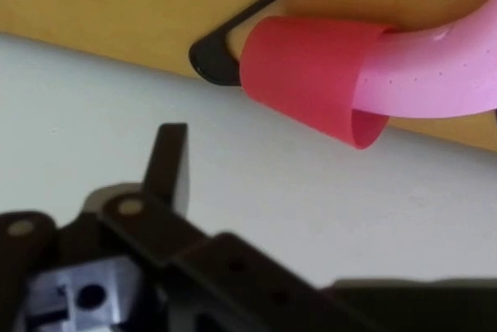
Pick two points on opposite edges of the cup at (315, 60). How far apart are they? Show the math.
Actual size ≈ 6.6 cm
Edge pixels: (312, 127), (317, 18)
Apparent size = √((317 − 312)² + (127 − 18)²) = 109 px
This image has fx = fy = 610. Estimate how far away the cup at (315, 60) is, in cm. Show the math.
Depth = focal length × actual size ÷ apparent size = 610 × 6.6 ÷ 109 = 36.9 cm
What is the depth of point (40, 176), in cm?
47.4
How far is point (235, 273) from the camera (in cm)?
8.8
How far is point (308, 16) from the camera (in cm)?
40.3
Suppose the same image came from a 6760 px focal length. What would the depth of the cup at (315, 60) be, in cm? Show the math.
Depth = focal length × actual size ÷ apparent size = 6760 × 6.6 ÷ 109 = 409.3 cm
